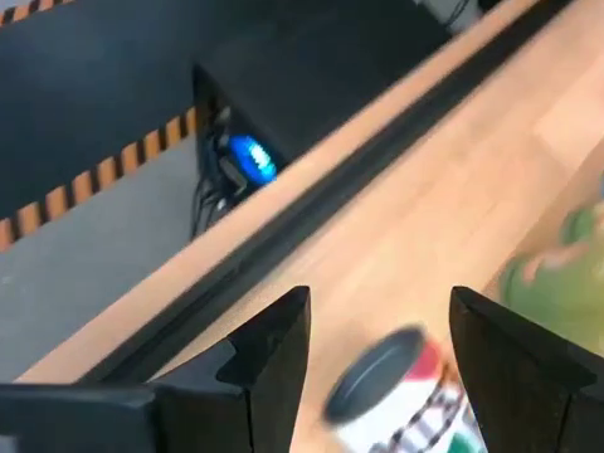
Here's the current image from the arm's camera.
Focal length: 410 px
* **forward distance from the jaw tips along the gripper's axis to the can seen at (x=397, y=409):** 3.7 centimetres
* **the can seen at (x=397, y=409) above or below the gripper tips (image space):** Below
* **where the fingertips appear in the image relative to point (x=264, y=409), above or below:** Above
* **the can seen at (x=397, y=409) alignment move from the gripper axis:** Right: 1.3 centimetres; down: 7.2 centimetres
